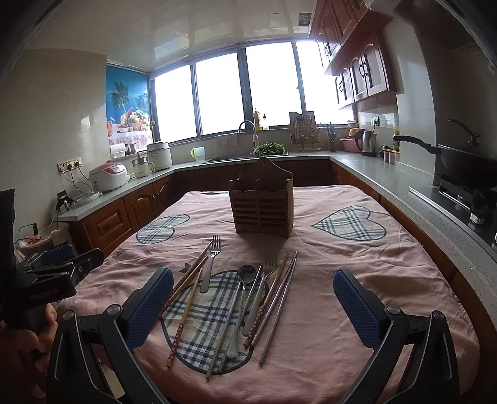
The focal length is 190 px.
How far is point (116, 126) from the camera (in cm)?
159.1
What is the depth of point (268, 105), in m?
2.036
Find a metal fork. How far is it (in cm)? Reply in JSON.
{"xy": [216, 237], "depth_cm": 48.5}
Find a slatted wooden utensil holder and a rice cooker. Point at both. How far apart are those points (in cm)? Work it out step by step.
Slatted wooden utensil holder: at (261, 197), depth ≈ 44.1 cm
Rice cooker: at (159, 150), depth ≈ 173.0 cm
Offset across the image ≈ 114.7 cm
Depth offset = 173.0 - 44.1 = 128.9 cm
Total distance = sqrt(offset across the image^2 + depth offset^2) = sqrt(114.7^2 + 128.9^2) = 172.5 cm
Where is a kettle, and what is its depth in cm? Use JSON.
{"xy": [366, 145], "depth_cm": 134.8}
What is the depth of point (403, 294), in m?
0.219
